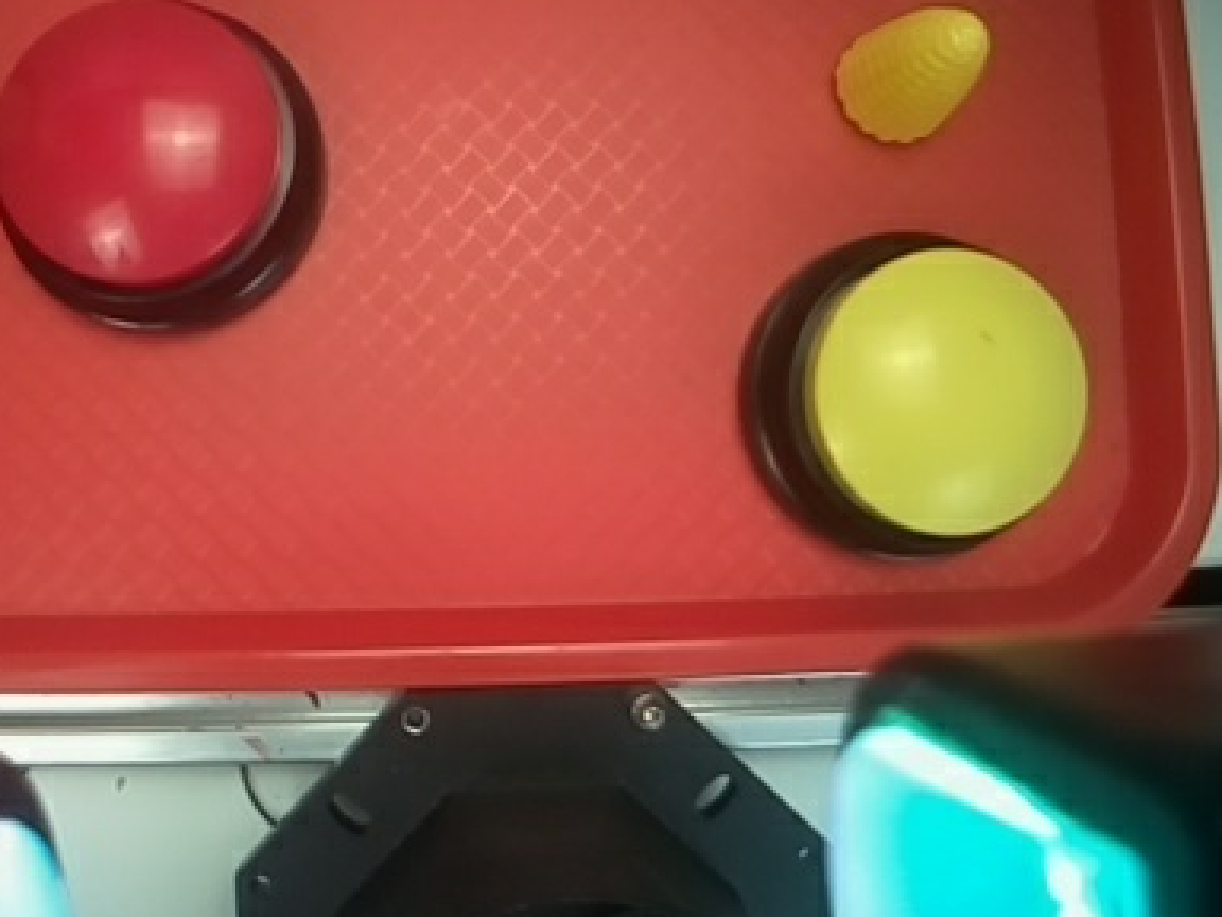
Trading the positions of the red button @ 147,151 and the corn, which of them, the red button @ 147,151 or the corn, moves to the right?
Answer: the red button
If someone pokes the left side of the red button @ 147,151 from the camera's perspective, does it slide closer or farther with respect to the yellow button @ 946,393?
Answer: closer
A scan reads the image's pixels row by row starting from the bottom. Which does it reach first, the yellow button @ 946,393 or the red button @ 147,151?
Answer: the yellow button
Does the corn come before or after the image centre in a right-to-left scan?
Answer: before
